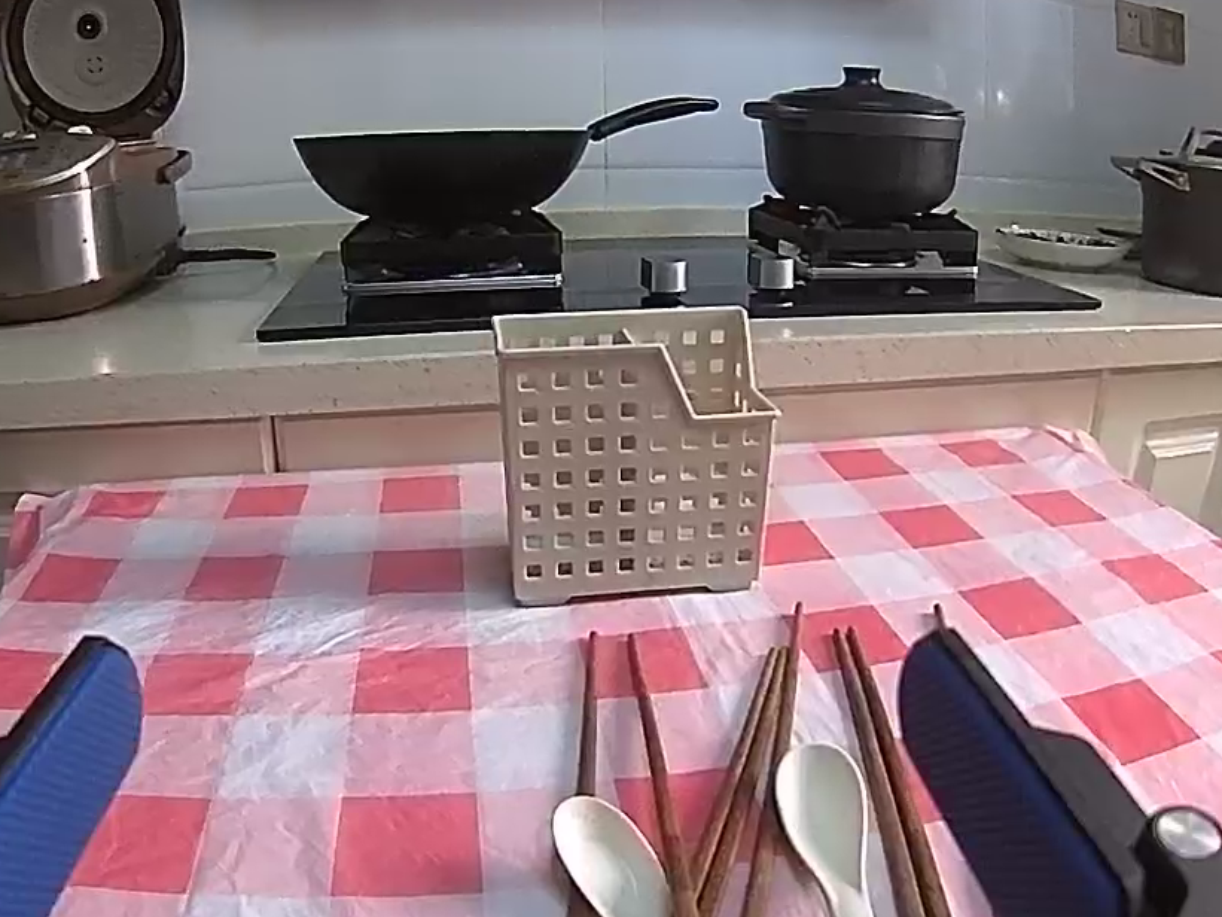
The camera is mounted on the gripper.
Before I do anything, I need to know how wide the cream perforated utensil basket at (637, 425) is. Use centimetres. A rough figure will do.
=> 14
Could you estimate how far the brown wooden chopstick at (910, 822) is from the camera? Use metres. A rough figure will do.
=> 0.31
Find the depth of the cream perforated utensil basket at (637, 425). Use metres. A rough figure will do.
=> 0.47
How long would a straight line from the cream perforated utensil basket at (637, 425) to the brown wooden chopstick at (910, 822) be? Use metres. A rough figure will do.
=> 0.24
